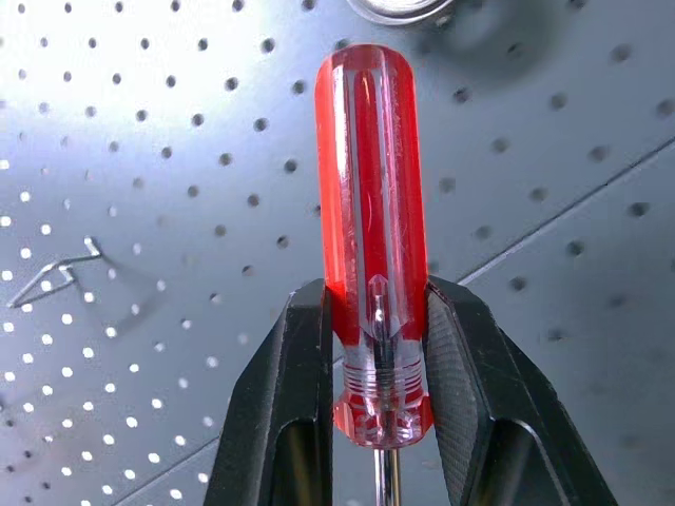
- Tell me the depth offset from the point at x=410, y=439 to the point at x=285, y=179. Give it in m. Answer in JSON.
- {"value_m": 0.110}
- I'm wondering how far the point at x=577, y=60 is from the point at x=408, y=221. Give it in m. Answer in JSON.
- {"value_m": 0.126}
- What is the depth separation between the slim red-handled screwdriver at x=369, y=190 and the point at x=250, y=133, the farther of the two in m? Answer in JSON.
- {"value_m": 0.113}
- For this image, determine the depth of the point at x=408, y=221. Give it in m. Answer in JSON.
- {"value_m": 0.091}
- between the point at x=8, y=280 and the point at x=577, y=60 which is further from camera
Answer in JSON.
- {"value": "point at x=8, y=280"}
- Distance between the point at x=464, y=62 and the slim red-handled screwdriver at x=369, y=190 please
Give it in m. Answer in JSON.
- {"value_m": 0.115}
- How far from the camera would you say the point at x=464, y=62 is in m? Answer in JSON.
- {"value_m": 0.172}
